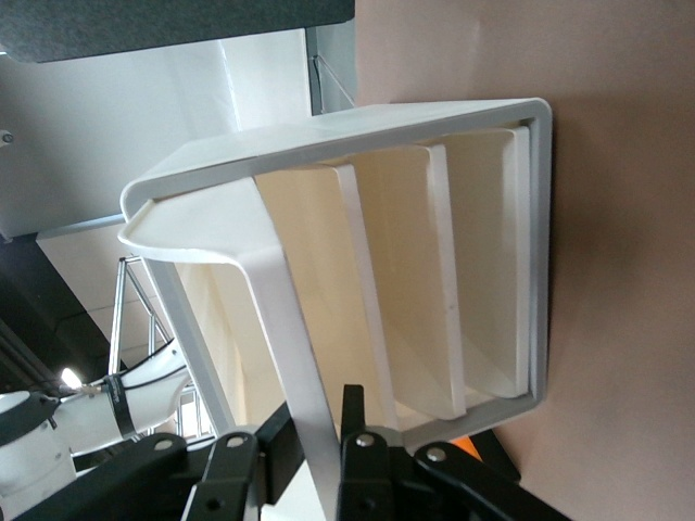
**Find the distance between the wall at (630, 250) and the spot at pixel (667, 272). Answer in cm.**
The straight-line distance between the wall at (630, 250) and the spot at pixel (667, 272) is 2.7 cm.

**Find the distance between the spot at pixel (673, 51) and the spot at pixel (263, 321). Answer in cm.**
The straight-line distance between the spot at pixel (673, 51) and the spot at pixel (263, 321) is 24.8 cm.

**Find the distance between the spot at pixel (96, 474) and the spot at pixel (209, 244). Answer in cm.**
The straight-line distance between the spot at pixel (96, 474) and the spot at pixel (209, 244) is 7.3 cm.

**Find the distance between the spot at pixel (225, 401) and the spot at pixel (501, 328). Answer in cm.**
The straight-line distance between the spot at pixel (225, 401) and the spot at pixel (501, 328) is 25.7 cm.

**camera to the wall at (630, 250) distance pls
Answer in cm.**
Measured from the camera, the wall at (630, 250) is 27.0 cm away.

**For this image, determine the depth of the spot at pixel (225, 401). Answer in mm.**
The spot at pixel (225, 401) appears at a camera distance of 309 mm.

